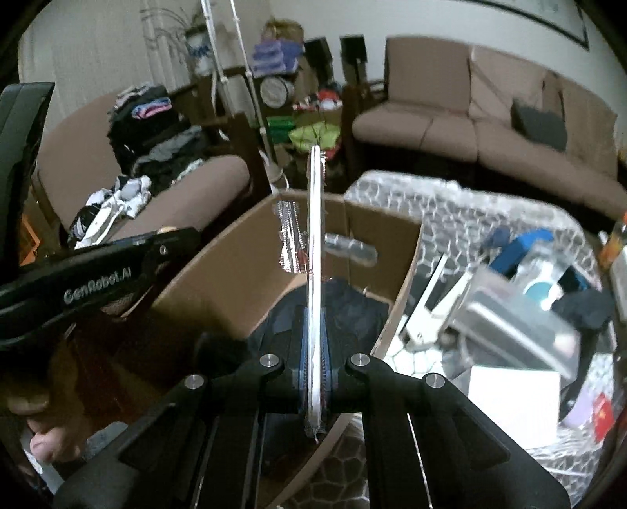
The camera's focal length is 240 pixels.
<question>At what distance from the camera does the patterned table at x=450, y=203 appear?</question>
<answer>Approximately 18.3 inches</answer>
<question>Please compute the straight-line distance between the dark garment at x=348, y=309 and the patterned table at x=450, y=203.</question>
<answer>Approximately 14.0 inches</answer>
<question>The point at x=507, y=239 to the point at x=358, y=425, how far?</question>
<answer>Approximately 14.6 inches</answer>
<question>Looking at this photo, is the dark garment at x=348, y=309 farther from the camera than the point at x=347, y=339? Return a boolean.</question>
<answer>True</answer>
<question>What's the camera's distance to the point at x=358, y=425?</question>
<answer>Approximately 8.6 inches</answer>
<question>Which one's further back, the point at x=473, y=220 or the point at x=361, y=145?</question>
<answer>The point at x=361, y=145</answer>
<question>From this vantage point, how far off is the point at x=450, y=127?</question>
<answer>Approximately 34.8 inches</answer>
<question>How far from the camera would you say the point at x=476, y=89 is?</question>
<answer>Approximately 35.8 inches</answer>
